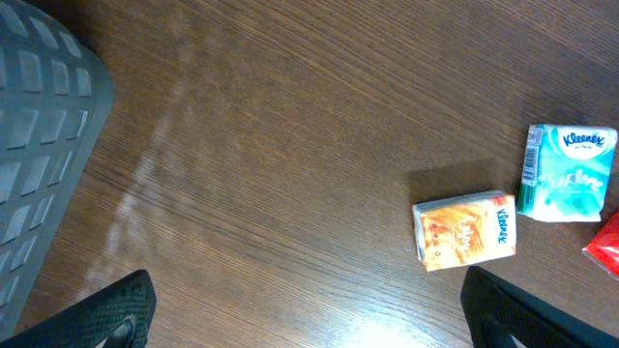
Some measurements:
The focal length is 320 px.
Q1. Scanning sideways across the image, starting from which edge, right or left, would the teal tissue pack turn up later?
A1. left

Q2. Would a gripper entering from the right border of the photo reach the teal tissue pack sooner than one entering from the left border?
A2. yes

Q3. If the red snack bag @ [601, 250] is the target, which direction of camera turn would worsen the aim, left or right?
A3. left

